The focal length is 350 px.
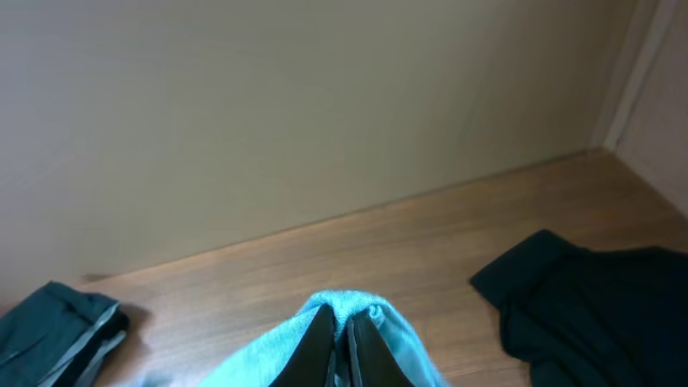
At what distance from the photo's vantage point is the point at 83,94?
559mm

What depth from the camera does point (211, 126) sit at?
0.618 metres

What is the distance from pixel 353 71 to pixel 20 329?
0.804 m

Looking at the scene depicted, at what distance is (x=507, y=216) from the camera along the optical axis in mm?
694

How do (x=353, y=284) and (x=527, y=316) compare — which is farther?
(x=353, y=284)

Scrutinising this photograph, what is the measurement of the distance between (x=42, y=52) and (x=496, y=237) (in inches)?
31.92

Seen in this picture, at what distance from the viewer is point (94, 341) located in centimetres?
67.5

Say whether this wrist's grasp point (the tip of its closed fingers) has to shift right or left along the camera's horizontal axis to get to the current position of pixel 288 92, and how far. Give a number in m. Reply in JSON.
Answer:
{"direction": "left", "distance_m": 0.088}

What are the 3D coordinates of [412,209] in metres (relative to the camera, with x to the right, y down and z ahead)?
(0.158, 0.037, 0.773)

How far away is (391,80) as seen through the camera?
588 millimetres

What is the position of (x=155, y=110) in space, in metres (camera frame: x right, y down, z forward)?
(-0.314, -0.140, 0.588)

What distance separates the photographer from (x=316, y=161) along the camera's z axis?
696 millimetres

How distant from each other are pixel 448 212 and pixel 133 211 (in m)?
0.673

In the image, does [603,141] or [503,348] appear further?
[603,141]

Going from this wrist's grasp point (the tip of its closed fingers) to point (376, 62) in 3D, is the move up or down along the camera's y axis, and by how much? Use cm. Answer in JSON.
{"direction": "up", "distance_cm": 24.5}

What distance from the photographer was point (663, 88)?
1.941ft

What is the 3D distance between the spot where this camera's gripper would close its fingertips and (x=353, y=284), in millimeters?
603

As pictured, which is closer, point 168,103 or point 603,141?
point 168,103

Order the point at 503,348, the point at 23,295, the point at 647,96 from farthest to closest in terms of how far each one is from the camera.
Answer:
the point at 23,295 > the point at 647,96 > the point at 503,348

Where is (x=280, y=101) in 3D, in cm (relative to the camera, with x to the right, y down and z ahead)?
(-10.4, -15.6, 59.8)

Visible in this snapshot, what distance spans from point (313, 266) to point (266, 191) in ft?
0.609

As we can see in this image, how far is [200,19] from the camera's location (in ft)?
1.626

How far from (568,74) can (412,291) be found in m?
0.478

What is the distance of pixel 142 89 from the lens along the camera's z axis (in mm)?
562

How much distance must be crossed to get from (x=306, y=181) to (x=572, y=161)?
1.880ft

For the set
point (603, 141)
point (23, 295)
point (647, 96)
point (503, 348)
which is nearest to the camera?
point (503, 348)

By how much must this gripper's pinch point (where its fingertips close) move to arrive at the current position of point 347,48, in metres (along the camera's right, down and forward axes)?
(0.011, -0.259, 0.449)
